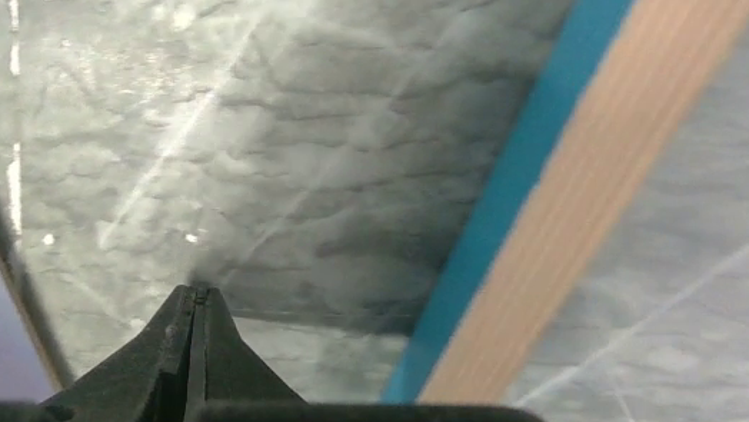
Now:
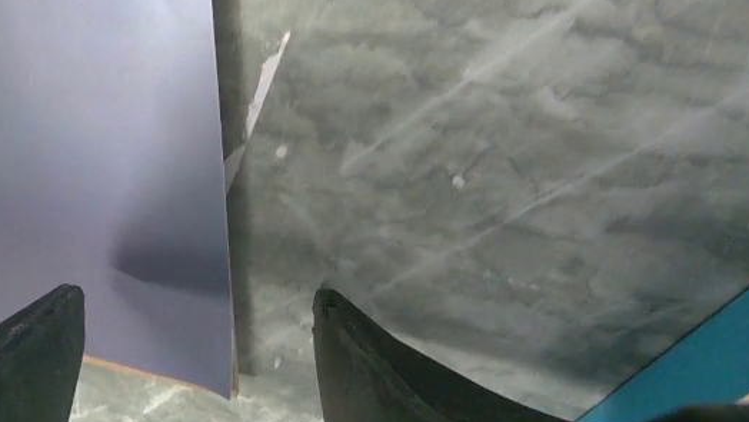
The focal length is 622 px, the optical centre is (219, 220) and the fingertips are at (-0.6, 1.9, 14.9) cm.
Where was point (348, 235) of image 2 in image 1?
[127, 298]
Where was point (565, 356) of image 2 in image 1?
[335, 367]
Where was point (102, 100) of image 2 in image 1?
out of view
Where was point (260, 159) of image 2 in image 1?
[35, 248]
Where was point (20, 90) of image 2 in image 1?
out of view
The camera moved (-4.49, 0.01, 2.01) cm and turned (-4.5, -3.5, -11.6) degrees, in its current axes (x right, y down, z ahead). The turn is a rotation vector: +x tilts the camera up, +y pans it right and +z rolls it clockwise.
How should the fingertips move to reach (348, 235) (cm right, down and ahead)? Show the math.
Same point in image 1: (127, 298)
Lens distortion: small
Without the rotation = (127, 298) rotated by (4.5, 3.5, 11.6) degrees = (157, 233)
Parallax in x = 157 - 348 = -191 px
Pixels from centre = 157 - 219 = -62 px
Depth = (focal length · move right - pixels from centre · move ahead) / parallax = (622 · (-4.49) - (-62) · 2.01) / (-191) = (-2792.78 - (-124.62)) / (-191) = -2668.16 / (-191) = 14.0 cm
Right of the camera = (x - centre x) · depth / focal length = (348 - 219) · 14.0 / 622 = 2.9 cm
Down from the camera = (y - centre y) · depth / focal length = (235 - 220) · 14.0 / 622 = 0.3 cm
From the fingertips = (right, down, depth) - fingertips = (2.9, 0.3, 14.0) - (-0.6, 1.9, 14.9) = (3.5, -1.6, -0.9) cm
Between the fingers? maybe
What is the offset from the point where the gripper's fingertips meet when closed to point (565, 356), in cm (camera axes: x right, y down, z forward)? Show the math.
Same point in image 1: (335, 367)
Lens distortion: small
Without the rotation = (335, 367) rotated by (4.5, 3.5, 11.6) degrees = (345, 342)
Parallax in x = 345 - 565 = -220 px
Pixels from centre = 345 - 219 = 126 px
Depth = (focal length · move right - pixels from centre · move ahead) / parallax = (622 · (-4.49) - 126 · 2.01) / (-220) = (-2792.78 - 253.26) / (-220) = -3046.04 / (-220) = 13.8 cm
Right of the camera = (x - centre x) · depth / focal length = (565 - 219) · 13.8 / 622 = 7.7 cm
Down from the camera = (y - centre y) · depth / focal length = (356 - 220) · 13.8 / 622 = 3.0 cm
From the fingertips = (right, down, depth) - fingertips = (7.7, 3.0, 13.8) - (-0.6, 1.9, 14.9) = (8.3, 1.1, -1.1) cm
Between the fingers? no
